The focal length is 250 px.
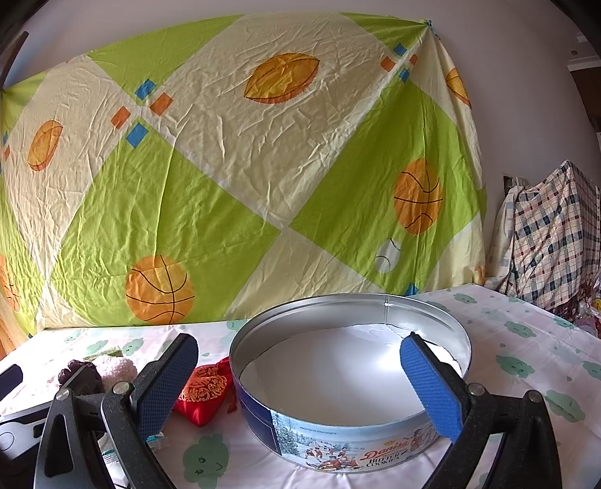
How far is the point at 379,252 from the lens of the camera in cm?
48.4

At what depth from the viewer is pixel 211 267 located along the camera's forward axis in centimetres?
41.3

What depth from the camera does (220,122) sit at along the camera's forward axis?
37.4cm

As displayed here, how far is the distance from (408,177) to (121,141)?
0.576 m

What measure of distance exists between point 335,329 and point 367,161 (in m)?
0.322

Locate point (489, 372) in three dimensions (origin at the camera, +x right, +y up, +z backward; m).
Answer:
(0.241, -0.154, -0.207)

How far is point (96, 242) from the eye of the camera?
1.146 ft

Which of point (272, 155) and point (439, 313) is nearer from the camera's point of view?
point (439, 313)

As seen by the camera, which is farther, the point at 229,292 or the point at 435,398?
the point at 229,292

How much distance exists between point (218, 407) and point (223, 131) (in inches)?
16.09

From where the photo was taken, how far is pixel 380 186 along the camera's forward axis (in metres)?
0.473

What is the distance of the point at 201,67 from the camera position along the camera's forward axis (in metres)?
0.350

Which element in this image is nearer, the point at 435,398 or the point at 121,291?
the point at 435,398

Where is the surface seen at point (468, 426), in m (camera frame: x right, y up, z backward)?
(0.049, -0.051, -0.042)

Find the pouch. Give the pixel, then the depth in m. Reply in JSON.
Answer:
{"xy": [204, 393], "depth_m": 0.204}

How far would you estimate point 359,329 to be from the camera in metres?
0.369

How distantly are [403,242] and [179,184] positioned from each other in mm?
449

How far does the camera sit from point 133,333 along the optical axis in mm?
391
